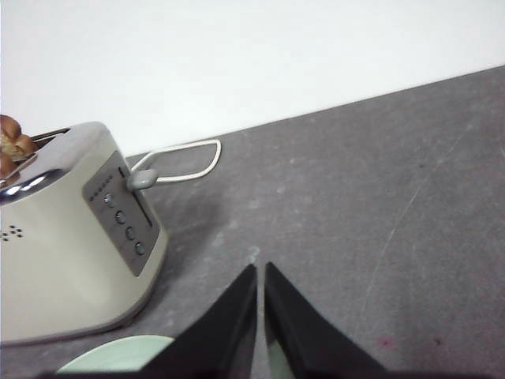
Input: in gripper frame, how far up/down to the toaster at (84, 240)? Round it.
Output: down by 8 centimeters
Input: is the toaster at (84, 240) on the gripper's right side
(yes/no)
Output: no
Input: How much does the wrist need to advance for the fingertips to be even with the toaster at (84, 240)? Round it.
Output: around 17 centimeters
